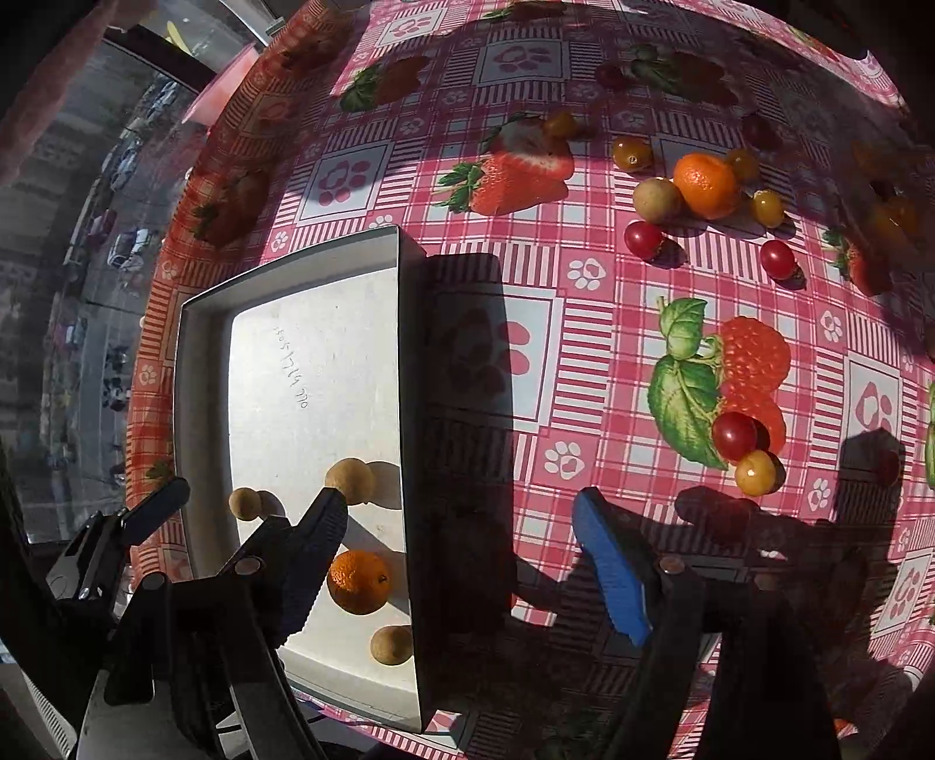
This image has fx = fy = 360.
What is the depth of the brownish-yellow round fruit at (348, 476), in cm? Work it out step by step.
Real size ≈ 2.6 cm
Edges: (333, 465), (372, 495)
Size in pixels = sqrt((372 - 333)^2 + (495 - 465)^2) = 49 px
Depth = focal length * real size / size in pixels = 360 * 2.6 / 49 = 19.1 cm
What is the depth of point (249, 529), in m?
0.227
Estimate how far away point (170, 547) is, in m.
0.246
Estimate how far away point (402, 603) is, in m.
0.187
